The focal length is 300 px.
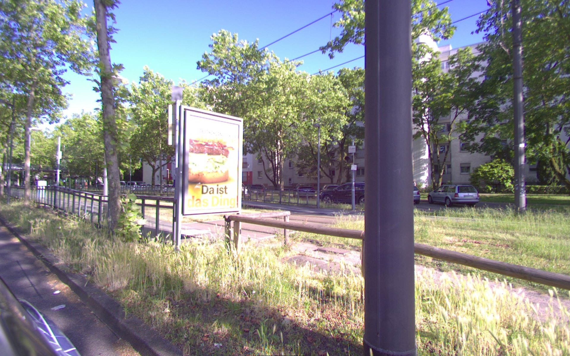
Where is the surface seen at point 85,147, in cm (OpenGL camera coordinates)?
(-3130, 453, -4750)

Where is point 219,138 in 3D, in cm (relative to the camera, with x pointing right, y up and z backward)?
(-121, 74, -590)

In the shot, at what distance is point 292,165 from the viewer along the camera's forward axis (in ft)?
159

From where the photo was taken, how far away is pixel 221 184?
5901 millimetres

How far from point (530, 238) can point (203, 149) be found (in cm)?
703

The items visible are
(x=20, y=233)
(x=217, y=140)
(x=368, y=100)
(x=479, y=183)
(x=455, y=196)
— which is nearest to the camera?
(x=368, y=100)

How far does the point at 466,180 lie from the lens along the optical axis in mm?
37688

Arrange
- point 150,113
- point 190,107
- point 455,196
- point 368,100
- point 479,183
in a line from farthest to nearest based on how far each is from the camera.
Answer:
point 479,183
point 150,113
point 455,196
point 190,107
point 368,100

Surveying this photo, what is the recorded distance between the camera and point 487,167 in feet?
107

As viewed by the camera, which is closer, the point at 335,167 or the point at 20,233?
the point at 20,233

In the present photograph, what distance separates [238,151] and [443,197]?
62.0 ft

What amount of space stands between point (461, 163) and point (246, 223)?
122 feet

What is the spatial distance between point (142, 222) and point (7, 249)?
136 inches

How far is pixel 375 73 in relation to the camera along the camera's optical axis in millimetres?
2016

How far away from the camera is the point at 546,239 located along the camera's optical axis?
6.94 meters

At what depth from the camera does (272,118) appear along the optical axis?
2565cm

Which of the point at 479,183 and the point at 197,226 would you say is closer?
the point at 197,226

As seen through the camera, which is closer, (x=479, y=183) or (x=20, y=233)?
(x=20, y=233)

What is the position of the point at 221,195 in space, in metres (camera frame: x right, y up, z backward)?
(-1.18, -0.35, -5.91)

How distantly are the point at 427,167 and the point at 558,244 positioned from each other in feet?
112

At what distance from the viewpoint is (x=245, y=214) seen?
17.0ft

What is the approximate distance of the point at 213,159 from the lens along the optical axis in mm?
5751

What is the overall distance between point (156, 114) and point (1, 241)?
2221 cm
